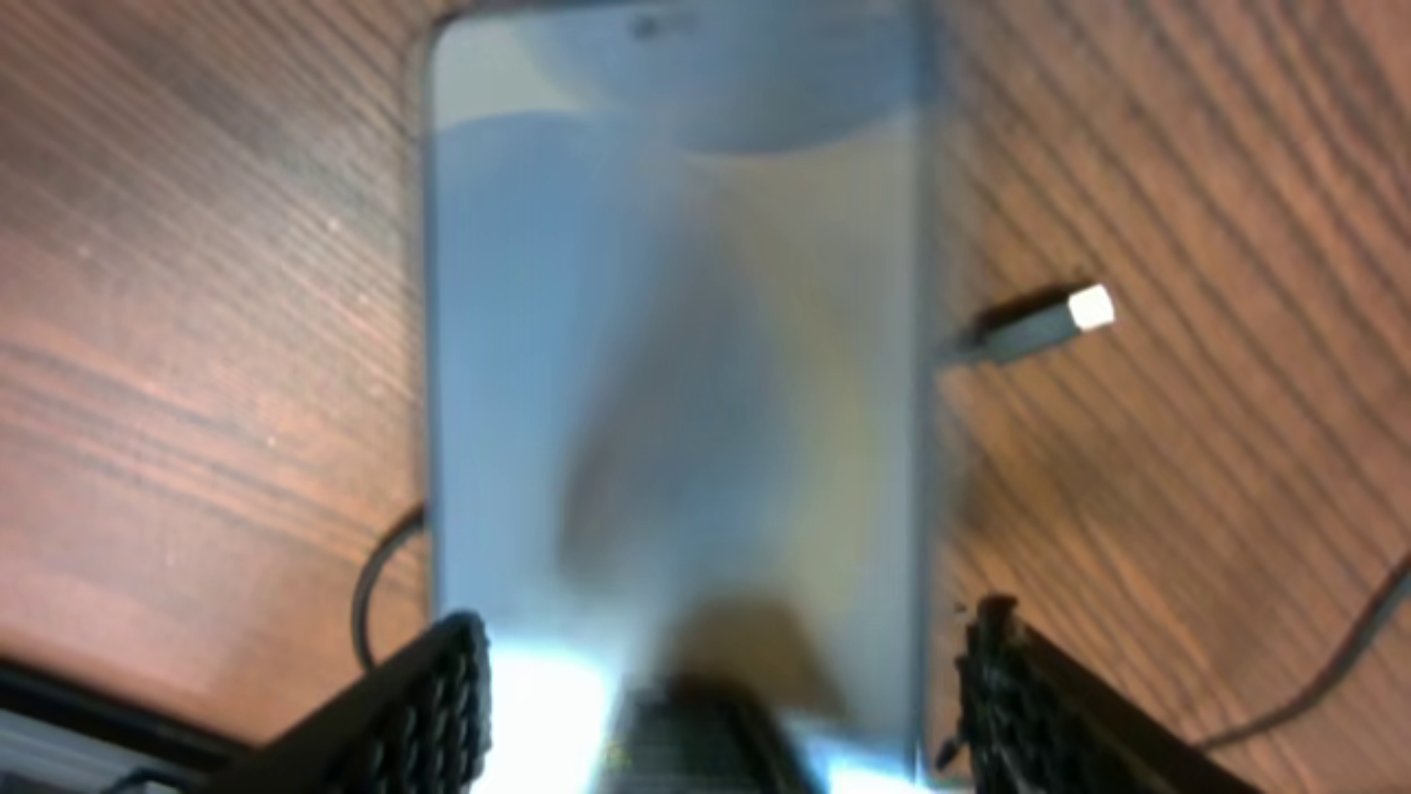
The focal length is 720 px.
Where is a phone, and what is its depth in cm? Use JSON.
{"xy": [684, 318], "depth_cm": 16.9}
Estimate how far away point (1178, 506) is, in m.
0.208
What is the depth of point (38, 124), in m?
0.146
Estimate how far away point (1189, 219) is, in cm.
15.0
